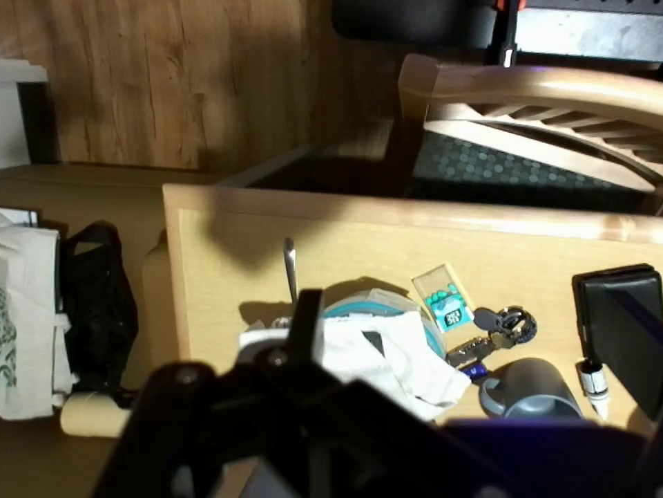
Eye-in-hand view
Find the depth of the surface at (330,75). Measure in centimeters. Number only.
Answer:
125
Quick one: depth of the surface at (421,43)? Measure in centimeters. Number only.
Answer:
55
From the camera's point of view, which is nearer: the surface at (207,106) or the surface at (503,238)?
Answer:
surface at (503,238)
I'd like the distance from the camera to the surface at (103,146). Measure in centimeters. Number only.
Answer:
144
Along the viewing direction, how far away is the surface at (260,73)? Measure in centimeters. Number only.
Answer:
129
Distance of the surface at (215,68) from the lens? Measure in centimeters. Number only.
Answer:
131
